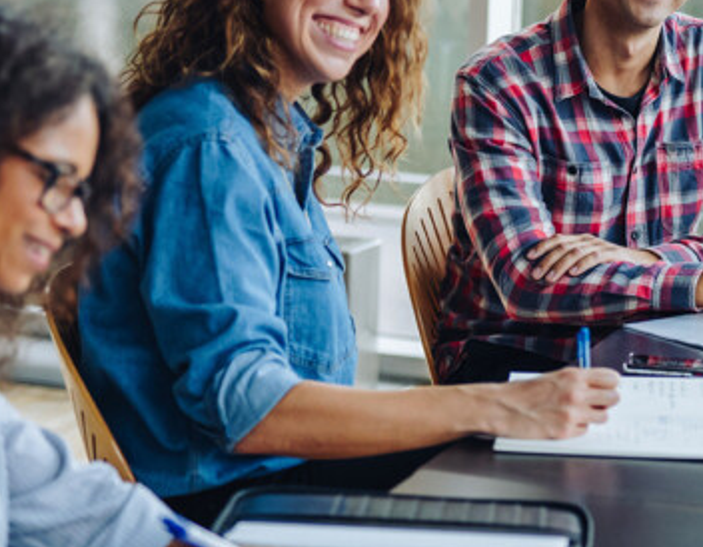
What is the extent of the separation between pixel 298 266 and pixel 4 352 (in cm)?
56

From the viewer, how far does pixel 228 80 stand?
77.8 inches

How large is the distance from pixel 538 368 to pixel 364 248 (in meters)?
1.47

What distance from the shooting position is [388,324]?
4.34 meters

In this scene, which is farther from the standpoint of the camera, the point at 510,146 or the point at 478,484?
the point at 510,146

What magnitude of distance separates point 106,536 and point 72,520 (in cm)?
4

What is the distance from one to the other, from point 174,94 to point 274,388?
1.30 ft

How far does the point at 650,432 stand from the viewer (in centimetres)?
181

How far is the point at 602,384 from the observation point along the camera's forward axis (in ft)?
5.85

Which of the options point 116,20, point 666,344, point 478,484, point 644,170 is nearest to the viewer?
point 478,484

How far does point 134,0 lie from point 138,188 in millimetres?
2864

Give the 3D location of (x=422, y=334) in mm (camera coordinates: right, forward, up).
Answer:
(122, 2711, -105)

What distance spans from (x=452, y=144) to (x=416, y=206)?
0.12 m

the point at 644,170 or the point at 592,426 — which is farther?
the point at 644,170

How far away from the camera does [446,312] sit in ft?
8.87

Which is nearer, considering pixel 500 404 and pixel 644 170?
pixel 500 404

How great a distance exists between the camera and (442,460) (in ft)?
5.67

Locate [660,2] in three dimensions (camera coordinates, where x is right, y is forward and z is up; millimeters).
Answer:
(502, 2583, 440)

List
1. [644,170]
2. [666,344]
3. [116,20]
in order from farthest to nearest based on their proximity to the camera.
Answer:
1. [116,20]
2. [644,170]
3. [666,344]

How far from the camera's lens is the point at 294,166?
2061 millimetres

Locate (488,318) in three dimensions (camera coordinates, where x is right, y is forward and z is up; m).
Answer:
(0.23, 2.61, -0.07)

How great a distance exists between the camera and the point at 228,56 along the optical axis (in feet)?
6.48

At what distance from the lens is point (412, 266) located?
104 inches
